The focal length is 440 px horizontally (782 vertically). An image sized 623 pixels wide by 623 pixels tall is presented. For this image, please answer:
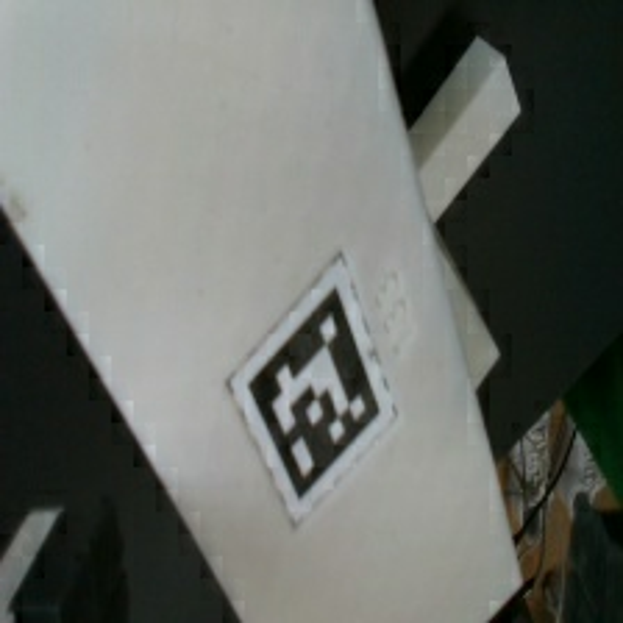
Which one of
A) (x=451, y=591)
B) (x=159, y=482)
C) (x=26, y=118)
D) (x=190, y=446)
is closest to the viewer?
(x=26, y=118)

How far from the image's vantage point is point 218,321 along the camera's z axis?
0.255 ft

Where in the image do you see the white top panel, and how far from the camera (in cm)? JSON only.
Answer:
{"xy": [196, 251], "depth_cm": 7.3}

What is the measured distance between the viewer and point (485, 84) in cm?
22.1

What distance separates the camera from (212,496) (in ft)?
0.289

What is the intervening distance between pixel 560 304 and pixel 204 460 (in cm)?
28.9

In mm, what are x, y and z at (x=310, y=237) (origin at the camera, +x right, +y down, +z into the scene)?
(-1, -7, 77)

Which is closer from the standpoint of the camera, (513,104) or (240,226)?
(240,226)

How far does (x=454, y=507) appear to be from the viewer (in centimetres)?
10.3

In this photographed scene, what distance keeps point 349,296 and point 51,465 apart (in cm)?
27.1

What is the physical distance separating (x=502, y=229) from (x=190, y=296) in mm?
250

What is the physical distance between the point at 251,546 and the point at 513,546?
0.219 feet

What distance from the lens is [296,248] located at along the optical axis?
7.7 cm

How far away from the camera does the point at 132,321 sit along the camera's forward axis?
0.245 ft

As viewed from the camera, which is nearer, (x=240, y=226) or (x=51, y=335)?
(x=240, y=226)

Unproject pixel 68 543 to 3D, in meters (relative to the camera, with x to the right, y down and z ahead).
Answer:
(-0.037, 0.020, 0.065)

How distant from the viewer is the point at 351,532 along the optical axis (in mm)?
98

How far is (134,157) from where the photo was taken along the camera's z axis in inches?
2.66
